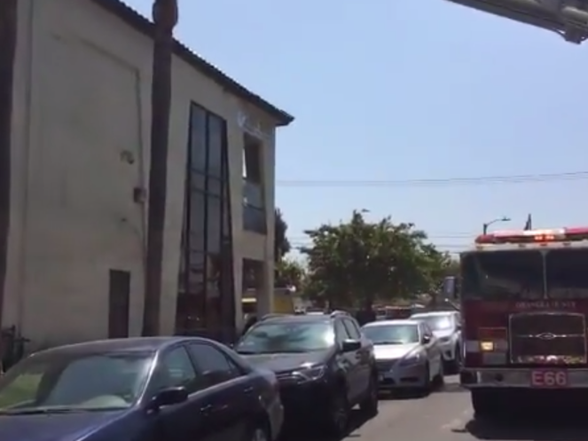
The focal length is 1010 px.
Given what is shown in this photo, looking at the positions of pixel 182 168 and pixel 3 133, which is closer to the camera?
pixel 3 133

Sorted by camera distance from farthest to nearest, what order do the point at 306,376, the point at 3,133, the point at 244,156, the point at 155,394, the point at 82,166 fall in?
1. the point at 244,156
2. the point at 82,166
3. the point at 3,133
4. the point at 306,376
5. the point at 155,394

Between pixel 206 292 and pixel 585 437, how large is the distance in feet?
50.9

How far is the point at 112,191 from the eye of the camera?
72.0ft

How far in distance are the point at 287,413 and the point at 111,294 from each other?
10234 millimetres

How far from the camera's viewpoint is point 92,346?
904 cm

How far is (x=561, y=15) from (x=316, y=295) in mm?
38980

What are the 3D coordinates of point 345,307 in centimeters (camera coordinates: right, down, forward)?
(276, 466, 5432)

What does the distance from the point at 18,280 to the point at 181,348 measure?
10058 millimetres

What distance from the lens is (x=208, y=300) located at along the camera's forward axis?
27.4 m

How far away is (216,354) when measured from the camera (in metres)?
9.75

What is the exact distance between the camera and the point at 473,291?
562 inches

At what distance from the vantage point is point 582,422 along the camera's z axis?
14.4 meters

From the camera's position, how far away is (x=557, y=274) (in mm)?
14053

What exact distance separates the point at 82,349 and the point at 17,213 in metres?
9.90

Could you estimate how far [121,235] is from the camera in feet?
73.0

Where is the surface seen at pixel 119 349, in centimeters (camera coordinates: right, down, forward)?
(-152, 112, 886)

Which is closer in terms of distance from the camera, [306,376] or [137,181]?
[306,376]

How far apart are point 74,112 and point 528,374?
35.9 feet

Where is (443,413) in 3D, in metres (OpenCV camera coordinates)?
(2.39, 3.07, 16.12)

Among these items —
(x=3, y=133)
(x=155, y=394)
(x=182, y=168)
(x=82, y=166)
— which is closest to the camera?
(x=155, y=394)

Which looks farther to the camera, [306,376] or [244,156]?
[244,156]

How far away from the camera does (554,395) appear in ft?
46.7
